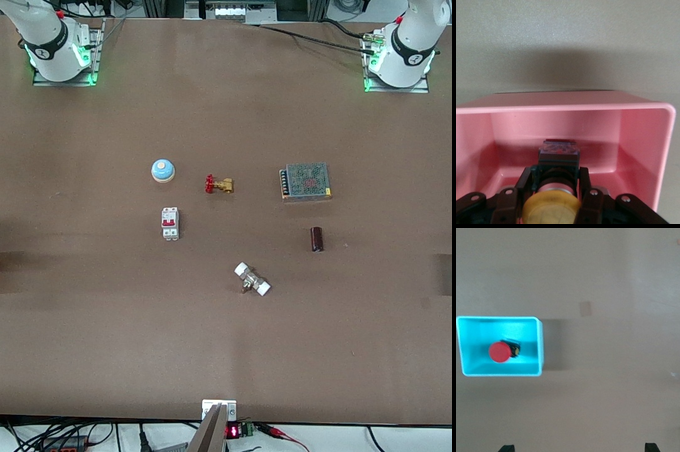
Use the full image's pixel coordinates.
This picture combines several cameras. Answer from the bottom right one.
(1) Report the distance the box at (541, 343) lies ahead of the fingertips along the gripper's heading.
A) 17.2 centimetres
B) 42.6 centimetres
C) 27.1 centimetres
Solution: C) 27.1 centimetres
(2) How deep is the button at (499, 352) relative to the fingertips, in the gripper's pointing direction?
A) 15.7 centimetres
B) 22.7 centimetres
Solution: B) 22.7 centimetres
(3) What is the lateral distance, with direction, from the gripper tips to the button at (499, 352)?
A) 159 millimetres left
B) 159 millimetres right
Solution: A) 159 millimetres left
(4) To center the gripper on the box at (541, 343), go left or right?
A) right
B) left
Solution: B) left
